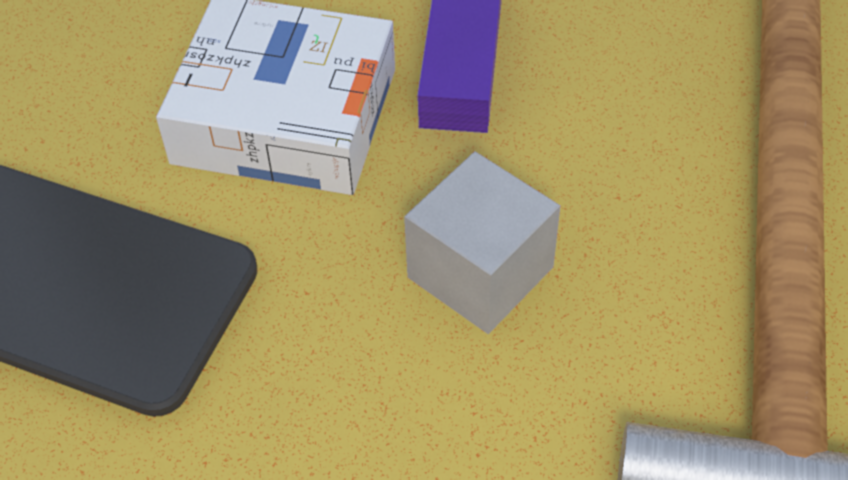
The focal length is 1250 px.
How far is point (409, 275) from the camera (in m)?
0.479
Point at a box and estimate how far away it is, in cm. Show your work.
Location: (279, 94)
Edges: (176, 74), (381, 109)
Apparent size = sqrt((381 - 176)^2 + (109 - 74)^2) = 208 px
Physical size ≈ 8.4 cm
Depth = focal length * physical size / apparent size = 1250 * 8.4 / 208 = 50.5 cm
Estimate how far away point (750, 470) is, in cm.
40.3
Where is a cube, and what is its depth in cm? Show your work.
Location: (481, 241)
Edges: (439, 298), (521, 181)
Apparent size = sqrt((521 - 439)^2 + (298 - 181)^2) = 143 px
Physical size ≈ 5.4 cm
Depth = focal length * physical size / apparent size = 1250 * 5.4 / 143 = 47.2 cm
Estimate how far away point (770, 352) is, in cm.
43.3
